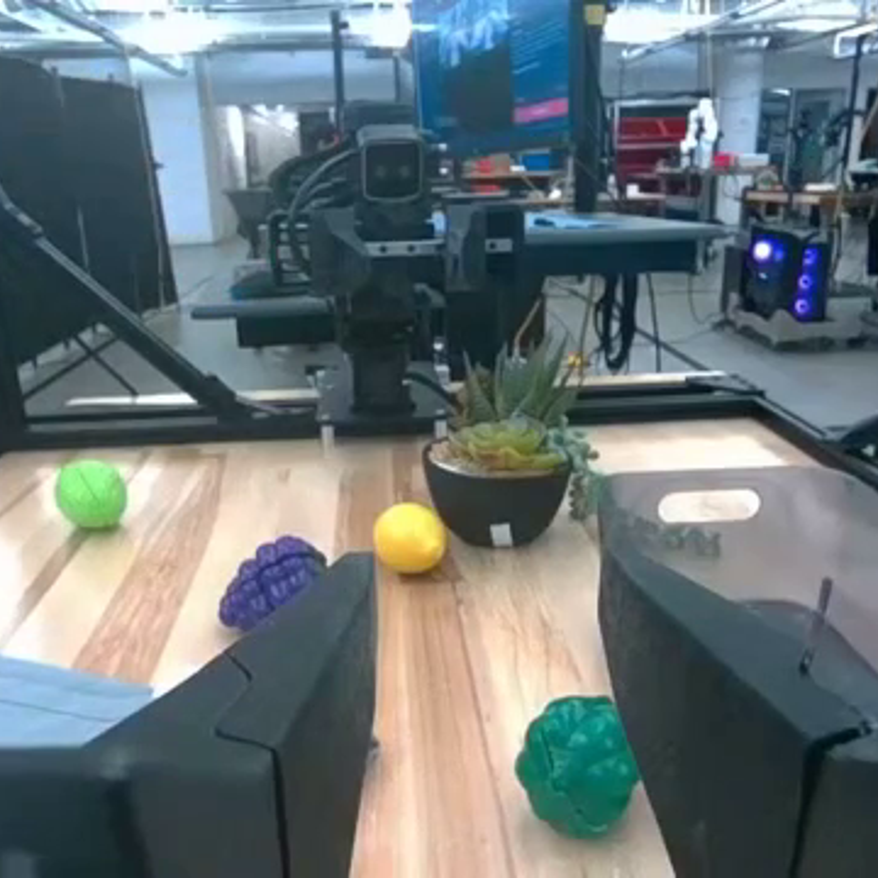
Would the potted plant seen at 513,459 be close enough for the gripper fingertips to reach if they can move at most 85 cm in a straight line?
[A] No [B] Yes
[B] Yes
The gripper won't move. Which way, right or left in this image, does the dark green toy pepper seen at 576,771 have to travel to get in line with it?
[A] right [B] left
[B] left
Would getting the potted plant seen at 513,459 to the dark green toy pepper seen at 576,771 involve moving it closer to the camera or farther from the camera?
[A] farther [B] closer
[B] closer
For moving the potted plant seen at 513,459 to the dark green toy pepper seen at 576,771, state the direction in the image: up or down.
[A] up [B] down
[B] down
